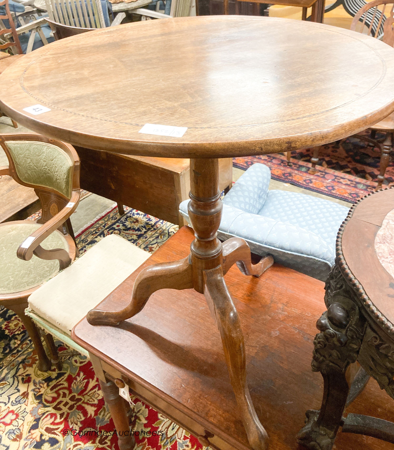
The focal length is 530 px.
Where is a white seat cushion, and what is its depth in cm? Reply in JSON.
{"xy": [86, 282], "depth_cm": 156.4}
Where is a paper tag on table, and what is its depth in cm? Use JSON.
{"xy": [163, 130], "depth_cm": 94.3}
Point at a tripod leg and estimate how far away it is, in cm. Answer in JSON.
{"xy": [146, 289], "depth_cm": 128.3}
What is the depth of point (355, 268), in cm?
97.8
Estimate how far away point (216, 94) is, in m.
1.030
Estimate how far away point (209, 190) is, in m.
1.149
